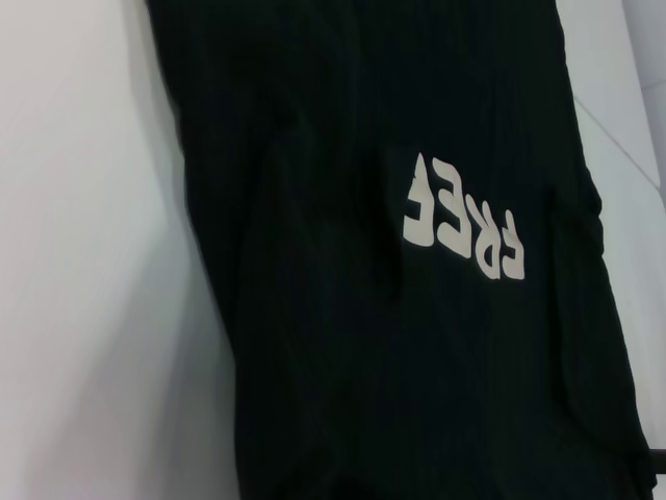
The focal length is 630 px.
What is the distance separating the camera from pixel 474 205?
36.2cm

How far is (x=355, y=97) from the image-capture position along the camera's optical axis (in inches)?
10.29

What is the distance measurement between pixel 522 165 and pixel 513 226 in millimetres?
59

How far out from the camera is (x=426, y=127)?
0.338 meters

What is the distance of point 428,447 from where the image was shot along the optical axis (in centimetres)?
26.4

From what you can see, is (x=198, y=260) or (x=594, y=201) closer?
(x=198, y=260)

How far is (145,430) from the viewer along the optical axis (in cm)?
17.0

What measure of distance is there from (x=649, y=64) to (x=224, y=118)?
2.816 ft

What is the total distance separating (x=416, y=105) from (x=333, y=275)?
0.484ft

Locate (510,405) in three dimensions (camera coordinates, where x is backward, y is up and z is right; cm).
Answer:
(-33.8, -8.1, 9.8)

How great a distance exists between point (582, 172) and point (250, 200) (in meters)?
0.400

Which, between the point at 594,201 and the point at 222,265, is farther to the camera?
the point at 594,201

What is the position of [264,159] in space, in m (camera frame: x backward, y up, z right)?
(-0.208, 0.031, -0.020)

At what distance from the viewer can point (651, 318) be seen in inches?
25.53

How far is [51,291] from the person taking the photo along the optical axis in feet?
0.520

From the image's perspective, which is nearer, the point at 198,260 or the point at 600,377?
the point at 198,260

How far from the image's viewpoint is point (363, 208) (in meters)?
0.258

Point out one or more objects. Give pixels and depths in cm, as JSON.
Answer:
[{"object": "shirt", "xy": [364, 365], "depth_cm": 23.7}]
